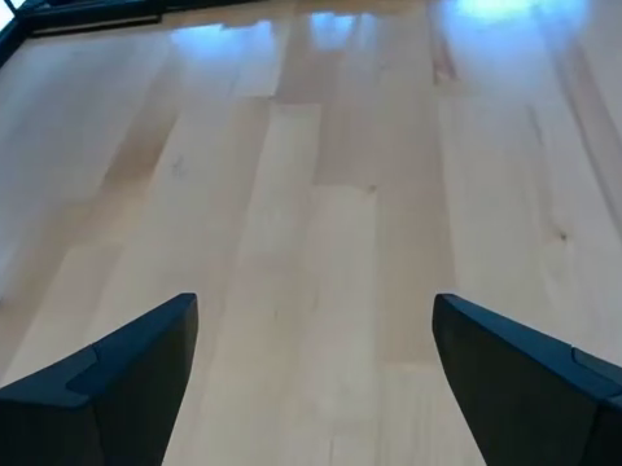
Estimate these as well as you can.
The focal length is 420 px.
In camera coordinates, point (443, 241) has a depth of 27.5 cm.
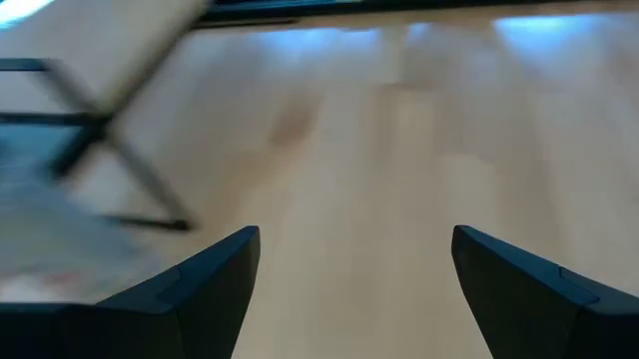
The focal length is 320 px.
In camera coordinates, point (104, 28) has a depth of 25.7 cm.
